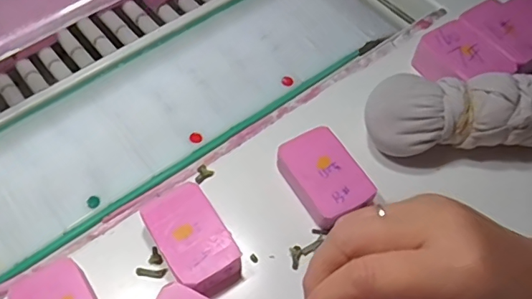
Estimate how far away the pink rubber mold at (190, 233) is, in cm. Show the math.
Endpoints: (162, 193), (222, 289)
Actual size ~ 7.9 cm
Apparent size = sqrt((222 - 162)**2 + (289 - 193)**2) = 113 px
Focal length ~ 490 px
Depth = focal length * actual size / apparent size = 490 * 7.9 / 113 = 34.3 cm
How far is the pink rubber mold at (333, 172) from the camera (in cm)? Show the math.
Endpoints: (297, 136), (350, 212)
Actual size ~ 7.0 cm
Apparent size = sqrt((350 - 297)**2 + (212 - 136)**2) = 93 px
Depth = focal length * actual size / apparent size = 490 * 7.0 / 93 = 36.9 cm
